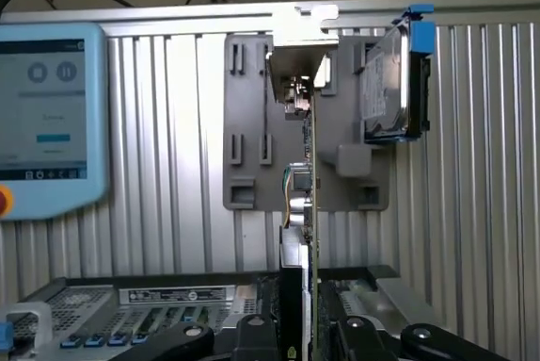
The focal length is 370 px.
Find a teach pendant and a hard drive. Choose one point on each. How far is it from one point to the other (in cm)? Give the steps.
Teach pendant: at (33, 110), depth ≈ 43.2 cm
Hard drive: at (390, 82), depth ≈ 34.3 cm
Difference in the image plane ≈ 39.0 cm
Depth difference = 43.2 - 34.3 = 8.9 cm
Straight-line distance = √(difference in the image plane² + depth difference²) = √(39.0² + 8.9²) = 40.0 cm
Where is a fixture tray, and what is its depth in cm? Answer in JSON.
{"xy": [248, 156], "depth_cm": 46.0}
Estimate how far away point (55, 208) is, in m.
0.427
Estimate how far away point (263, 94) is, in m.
0.459
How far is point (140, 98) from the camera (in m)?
0.465
